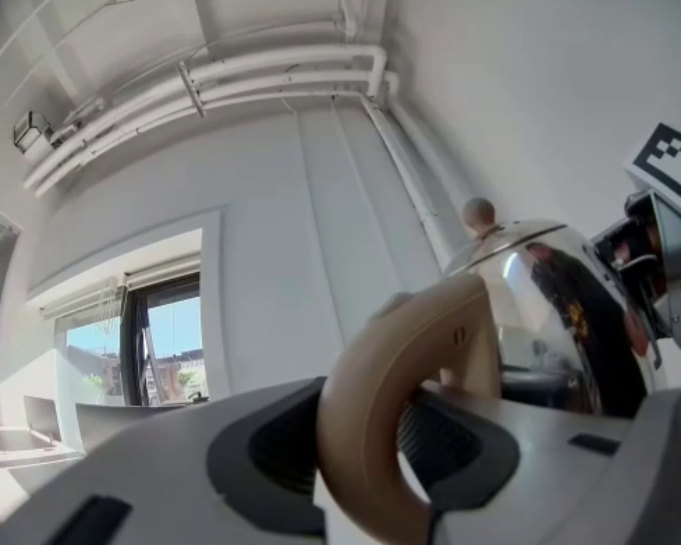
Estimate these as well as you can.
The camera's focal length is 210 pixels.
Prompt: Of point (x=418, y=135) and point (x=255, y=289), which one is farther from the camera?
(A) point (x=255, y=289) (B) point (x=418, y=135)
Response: B

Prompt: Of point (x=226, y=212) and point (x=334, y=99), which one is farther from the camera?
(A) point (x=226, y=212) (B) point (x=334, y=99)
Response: B

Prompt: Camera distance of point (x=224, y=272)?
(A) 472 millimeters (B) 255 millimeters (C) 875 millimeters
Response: C

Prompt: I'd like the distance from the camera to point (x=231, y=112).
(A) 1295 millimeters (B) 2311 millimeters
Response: A

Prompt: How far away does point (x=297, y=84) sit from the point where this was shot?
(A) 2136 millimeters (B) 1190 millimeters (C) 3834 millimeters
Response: B

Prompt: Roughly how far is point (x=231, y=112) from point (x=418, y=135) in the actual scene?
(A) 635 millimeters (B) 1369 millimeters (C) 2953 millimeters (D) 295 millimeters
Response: B

